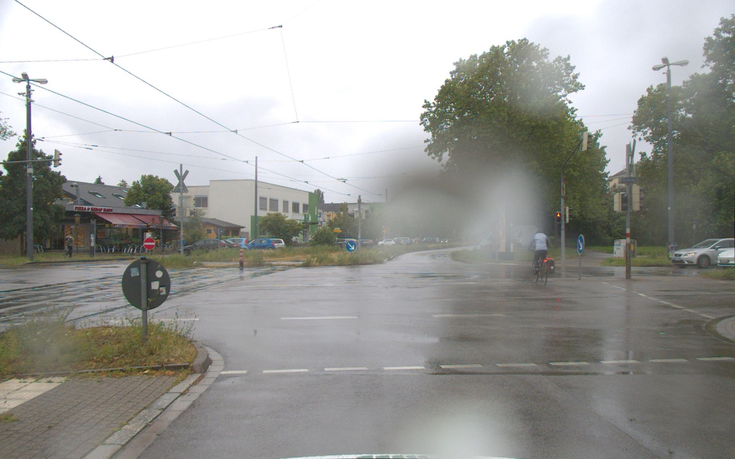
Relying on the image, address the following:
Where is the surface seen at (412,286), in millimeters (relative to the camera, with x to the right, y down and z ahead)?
(1138, 1721, 18261)

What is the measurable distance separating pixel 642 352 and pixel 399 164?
24222 millimetres

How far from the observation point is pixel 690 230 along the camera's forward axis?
183 feet

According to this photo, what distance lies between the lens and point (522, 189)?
5212 centimetres

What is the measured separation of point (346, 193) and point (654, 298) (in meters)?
19.2

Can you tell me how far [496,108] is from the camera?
157 feet

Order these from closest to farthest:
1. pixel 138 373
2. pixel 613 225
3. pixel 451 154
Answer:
pixel 138 373, pixel 451 154, pixel 613 225

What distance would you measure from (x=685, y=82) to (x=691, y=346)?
37813mm

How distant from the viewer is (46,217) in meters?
45.0

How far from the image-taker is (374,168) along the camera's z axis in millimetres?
32144

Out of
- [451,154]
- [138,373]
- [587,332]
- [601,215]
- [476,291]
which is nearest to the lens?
[138,373]

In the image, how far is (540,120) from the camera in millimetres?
46462

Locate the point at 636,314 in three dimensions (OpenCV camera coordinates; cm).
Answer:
(523, 168, 1230)

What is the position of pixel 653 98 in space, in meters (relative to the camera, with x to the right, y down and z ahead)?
(18.13, -7.90, 40.07)

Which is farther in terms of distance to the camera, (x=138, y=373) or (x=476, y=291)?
(x=476, y=291)

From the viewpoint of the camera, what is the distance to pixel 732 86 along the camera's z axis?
116ft

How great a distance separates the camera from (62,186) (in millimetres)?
47558

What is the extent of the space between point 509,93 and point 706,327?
36.7 metres

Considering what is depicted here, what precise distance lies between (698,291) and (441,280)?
738 cm

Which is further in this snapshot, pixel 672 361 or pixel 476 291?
pixel 476 291

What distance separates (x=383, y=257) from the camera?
39.5 meters

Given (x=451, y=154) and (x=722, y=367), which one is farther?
(x=451, y=154)

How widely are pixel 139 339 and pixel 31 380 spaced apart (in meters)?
1.35
